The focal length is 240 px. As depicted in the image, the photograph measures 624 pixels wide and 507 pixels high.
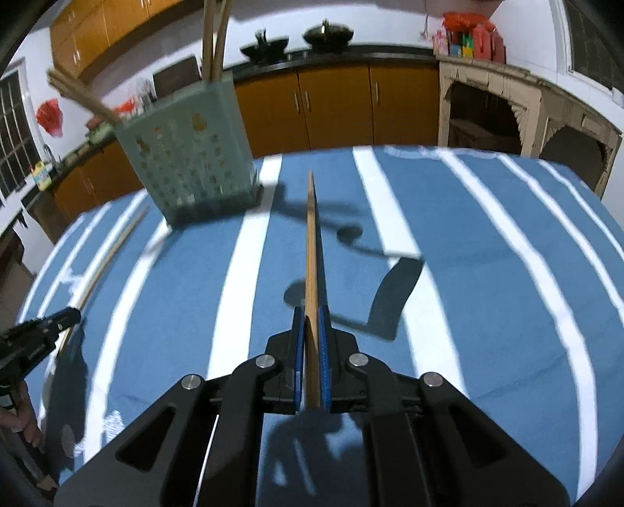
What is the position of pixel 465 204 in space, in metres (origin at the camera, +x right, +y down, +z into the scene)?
(0.167, -0.053, 0.219)

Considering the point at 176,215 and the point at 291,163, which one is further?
the point at 291,163

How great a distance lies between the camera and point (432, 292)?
15.6 cm

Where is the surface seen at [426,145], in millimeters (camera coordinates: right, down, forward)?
(715, -672, 1266)

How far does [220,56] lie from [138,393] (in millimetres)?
272

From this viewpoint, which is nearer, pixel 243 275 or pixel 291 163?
pixel 243 275

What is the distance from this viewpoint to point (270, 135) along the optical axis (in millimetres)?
1262

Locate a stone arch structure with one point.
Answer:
[507,113]

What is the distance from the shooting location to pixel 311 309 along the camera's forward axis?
0.12 metres

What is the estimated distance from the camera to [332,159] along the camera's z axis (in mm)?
319

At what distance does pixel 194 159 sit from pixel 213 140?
0.097ft

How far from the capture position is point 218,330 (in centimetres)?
16.0

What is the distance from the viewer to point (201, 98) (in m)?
0.16

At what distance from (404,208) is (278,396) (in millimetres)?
212

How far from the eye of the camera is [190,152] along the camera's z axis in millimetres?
200

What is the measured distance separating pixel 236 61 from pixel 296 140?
894 mm

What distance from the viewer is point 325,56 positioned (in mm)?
990

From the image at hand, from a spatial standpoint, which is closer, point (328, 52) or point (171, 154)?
point (171, 154)
